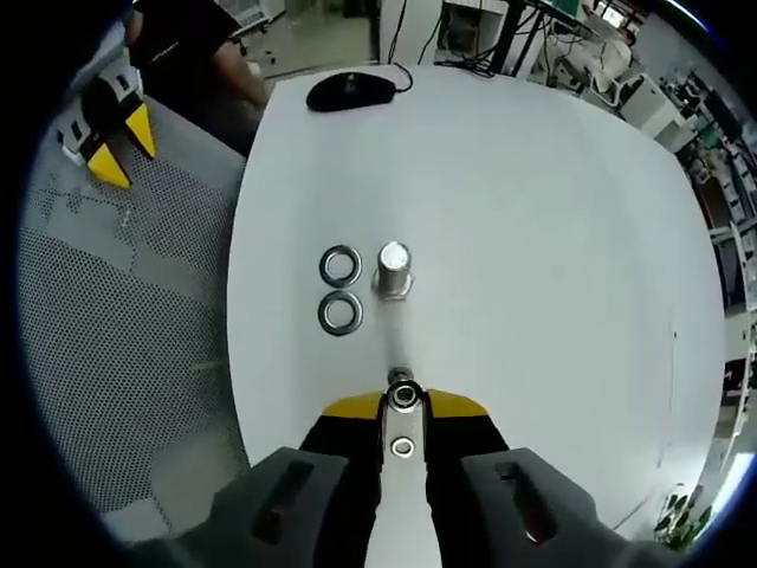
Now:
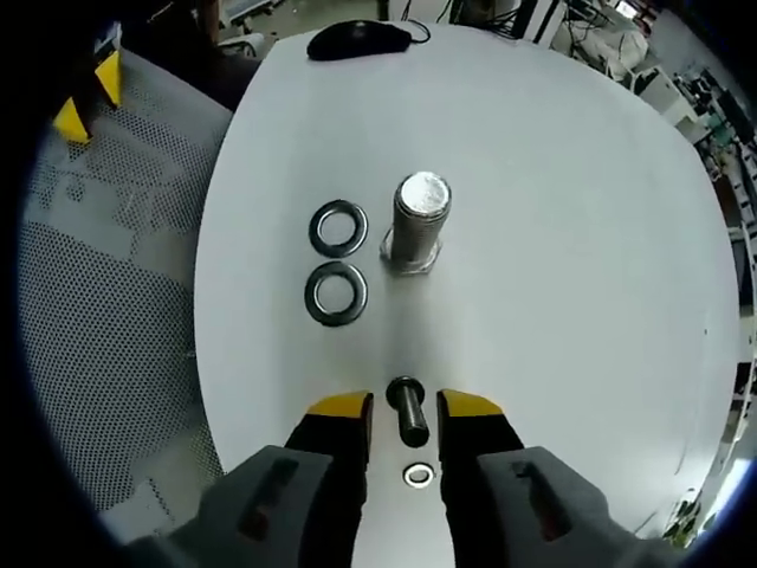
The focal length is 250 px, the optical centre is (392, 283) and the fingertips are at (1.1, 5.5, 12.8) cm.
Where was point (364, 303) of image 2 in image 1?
[361, 319]
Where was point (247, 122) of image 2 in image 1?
[260, 173]
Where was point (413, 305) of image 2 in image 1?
[397, 321]
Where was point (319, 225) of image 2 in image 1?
[327, 264]
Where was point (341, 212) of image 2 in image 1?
[342, 254]
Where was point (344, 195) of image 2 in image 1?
[344, 240]
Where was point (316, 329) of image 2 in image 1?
[326, 339]
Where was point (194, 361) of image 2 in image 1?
[227, 369]
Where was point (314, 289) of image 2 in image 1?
[324, 310]
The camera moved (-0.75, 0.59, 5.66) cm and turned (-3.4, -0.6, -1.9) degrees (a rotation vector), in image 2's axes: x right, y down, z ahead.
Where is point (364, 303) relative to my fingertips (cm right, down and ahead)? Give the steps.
Match in image 1: (361, 319)
Lens distortion: small
Corrected for the turn = (361, 319) rotated by (3.4, 0.6, 1.9) degrees = (363, 303)
Parallax in x = 363 - 364 = -1 px, too small to triangulate
Depth by eye ≈ 13.7 cm
Right of the camera = (x - centre x) × depth / focal length = (364 - 392) × 13.7 / 250 = -1.5 cm
Down from the camera = (y - centre y) × depth / focal length = (303 - 283) × 13.7 / 250 = 1.1 cm
Offset = (right, down, depth) - fingertips = (-1.5, 1.1, 13.7) - (1.1, 5.5, 12.8) = (-2.6, -4.4, 0.9) cm
Between the fingers? no
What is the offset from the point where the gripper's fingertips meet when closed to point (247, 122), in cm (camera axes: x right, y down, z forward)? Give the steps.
Match in image 1: (260, 173)
Lens distortion: too large to triangulate
Depth by eye ≈ 16.5 cm
Right of the camera ≈ -13.3 cm
Down from the camera ≈ -14.8 cm
Offset = (right, down, depth) - fingertips = (-13.3, -14.8, 16.5) - (1.1, 5.5, 12.8) = (-14.4, -20.3, 3.7) cm
Between the fingers? no
